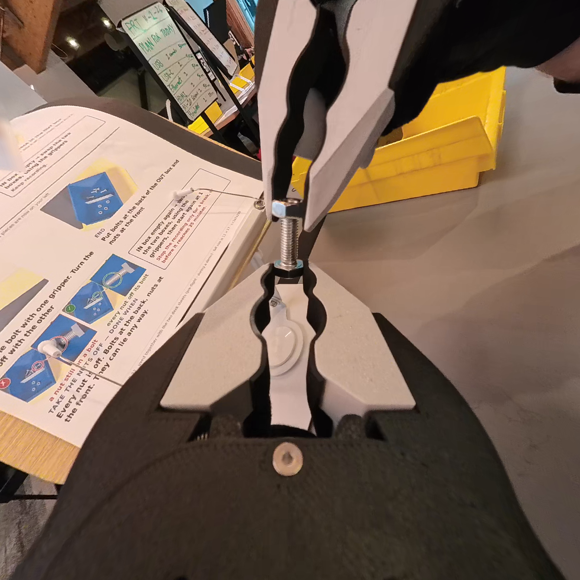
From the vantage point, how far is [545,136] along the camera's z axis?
317 millimetres

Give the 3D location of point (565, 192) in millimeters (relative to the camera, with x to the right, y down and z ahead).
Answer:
(301, -106, 266)

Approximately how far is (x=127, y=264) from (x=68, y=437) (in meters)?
0.14

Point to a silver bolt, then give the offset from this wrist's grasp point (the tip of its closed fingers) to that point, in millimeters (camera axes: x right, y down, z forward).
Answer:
(287, 241), offset (-1, -10, -23)

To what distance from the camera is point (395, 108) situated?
4.12 inches

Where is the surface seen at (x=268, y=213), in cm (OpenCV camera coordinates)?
(-1.2, -4.2, 13.2)

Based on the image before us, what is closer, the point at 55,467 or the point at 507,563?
the point at 507,563

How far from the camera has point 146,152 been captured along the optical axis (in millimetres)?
271

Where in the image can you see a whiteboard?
[169,62]

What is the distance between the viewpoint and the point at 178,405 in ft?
0.21

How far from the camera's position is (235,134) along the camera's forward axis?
7.751 feet

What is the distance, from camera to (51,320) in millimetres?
197

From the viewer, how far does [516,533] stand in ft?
0.14

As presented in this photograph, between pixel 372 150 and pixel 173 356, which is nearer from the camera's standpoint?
pixel 173 356

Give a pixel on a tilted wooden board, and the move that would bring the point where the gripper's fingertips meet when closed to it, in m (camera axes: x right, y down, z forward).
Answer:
(42, 452), offset (-0.171, 0.128, 0.017)

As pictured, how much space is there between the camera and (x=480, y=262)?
27.5 centimetres

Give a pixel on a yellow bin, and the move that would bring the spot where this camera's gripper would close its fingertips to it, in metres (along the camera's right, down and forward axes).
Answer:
(423,163), offset (0.177, -0.152, 0.170)

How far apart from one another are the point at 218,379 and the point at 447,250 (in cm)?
32.9

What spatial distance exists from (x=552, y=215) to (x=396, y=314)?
7.49 inches

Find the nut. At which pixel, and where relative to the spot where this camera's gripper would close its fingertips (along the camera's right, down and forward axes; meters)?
[287, 264], offset (-0.001, 0.001, -0.018)

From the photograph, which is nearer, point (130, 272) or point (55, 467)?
point (55, 467)

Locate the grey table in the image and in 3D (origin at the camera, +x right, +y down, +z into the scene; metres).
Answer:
(455, 329), at (0.171, 0.041, 0.251)

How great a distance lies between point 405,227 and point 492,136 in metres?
0.14
